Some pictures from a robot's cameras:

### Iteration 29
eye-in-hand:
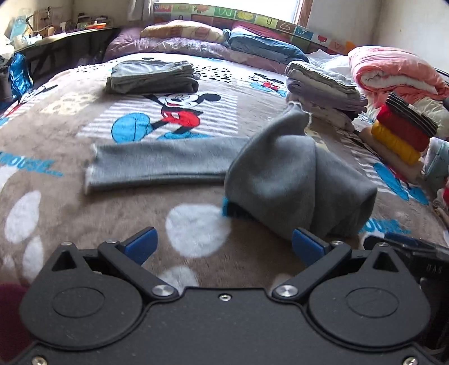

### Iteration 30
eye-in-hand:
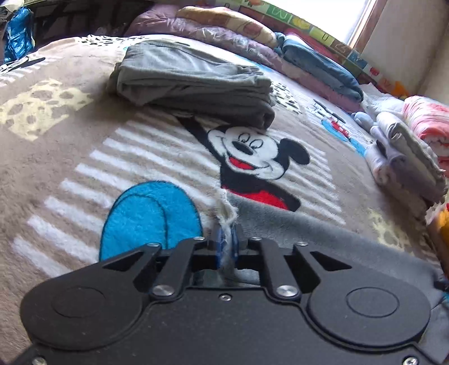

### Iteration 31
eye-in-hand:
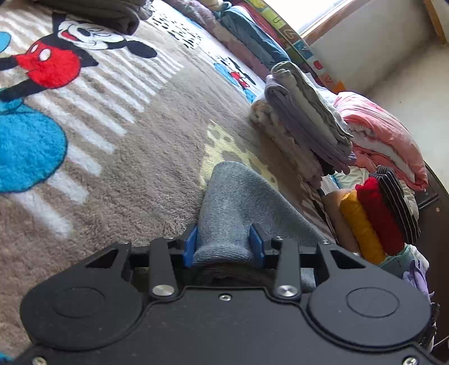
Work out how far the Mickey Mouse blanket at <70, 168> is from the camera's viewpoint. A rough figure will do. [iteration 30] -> 15 centimeters
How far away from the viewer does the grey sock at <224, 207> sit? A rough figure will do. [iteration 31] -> 15 centimeters
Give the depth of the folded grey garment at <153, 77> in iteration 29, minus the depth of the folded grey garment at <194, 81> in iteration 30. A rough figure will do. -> 23 centimeters
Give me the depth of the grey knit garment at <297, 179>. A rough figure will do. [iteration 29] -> 22 centimeters
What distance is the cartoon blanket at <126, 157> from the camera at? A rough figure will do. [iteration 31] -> 14 centimeters
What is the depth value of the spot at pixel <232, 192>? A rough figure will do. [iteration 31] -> 17 centimeters
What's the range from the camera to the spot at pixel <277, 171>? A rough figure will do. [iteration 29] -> 23 centimeters
